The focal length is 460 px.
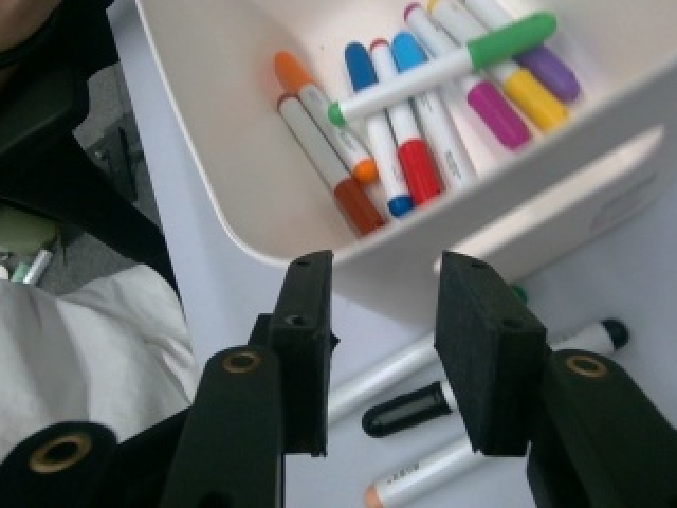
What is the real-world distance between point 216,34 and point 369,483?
267 mm

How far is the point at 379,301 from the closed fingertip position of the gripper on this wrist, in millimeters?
65

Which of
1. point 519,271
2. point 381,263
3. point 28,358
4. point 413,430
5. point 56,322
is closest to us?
point 381,263

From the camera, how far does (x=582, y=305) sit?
0.752 feet

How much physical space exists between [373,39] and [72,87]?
0.277 m

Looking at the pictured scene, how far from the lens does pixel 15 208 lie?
4.443 ft

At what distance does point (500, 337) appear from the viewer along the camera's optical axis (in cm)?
7.2

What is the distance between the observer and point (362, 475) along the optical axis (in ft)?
0.808

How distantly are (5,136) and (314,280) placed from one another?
447mm

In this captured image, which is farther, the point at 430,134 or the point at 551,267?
the point at 430,134

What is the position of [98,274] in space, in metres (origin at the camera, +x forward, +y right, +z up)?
(1.342, -0.702, -0.059)

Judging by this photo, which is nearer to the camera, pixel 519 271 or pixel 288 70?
pixel 519 271

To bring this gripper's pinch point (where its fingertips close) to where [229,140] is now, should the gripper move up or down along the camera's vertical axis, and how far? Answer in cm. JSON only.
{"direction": "up", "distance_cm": 5.4}

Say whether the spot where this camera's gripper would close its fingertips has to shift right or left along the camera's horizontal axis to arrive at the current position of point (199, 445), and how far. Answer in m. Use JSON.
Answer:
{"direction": "left", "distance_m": 0.025}

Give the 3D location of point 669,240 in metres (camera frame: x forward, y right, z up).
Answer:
(0.223, 0.162, 0.007)

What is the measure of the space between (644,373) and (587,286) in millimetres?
46

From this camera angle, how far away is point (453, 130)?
26.6cm

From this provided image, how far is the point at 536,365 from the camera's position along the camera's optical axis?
7.2 centimetres

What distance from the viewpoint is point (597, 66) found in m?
0.248

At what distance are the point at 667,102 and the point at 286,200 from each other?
0.146 meters

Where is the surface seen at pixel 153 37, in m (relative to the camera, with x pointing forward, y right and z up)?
(0.182, -0.073, 0.086)

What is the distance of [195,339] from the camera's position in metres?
0.314

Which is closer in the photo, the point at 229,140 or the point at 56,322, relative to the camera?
the point at 229,140

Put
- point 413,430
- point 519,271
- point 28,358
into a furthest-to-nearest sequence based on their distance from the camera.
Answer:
point 28,358, point 413,430, point 519,271

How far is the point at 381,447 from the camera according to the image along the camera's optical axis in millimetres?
247

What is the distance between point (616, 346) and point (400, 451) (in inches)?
4.66

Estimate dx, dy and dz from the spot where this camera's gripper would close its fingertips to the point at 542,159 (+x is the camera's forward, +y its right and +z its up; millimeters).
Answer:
(7, 44, 31)
